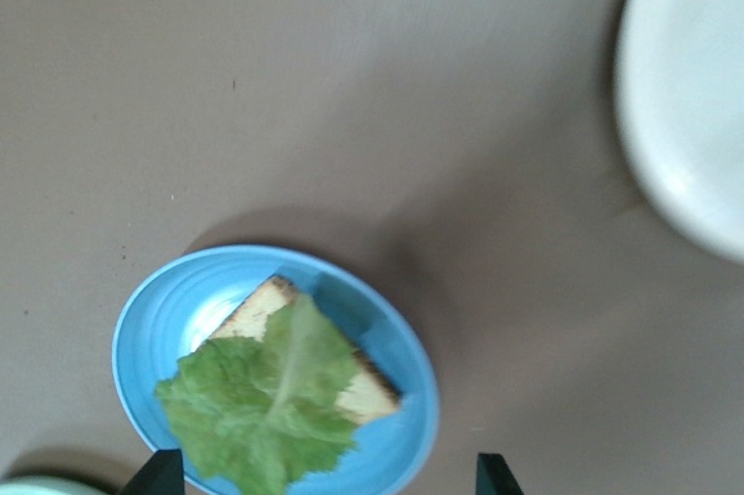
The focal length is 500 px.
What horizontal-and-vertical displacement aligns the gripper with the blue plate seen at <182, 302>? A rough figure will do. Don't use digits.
ten centimetres left / three centimetres up
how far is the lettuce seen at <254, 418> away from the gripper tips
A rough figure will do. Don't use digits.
fourteen centimetres
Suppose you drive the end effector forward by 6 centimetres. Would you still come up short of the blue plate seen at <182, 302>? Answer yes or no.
yes
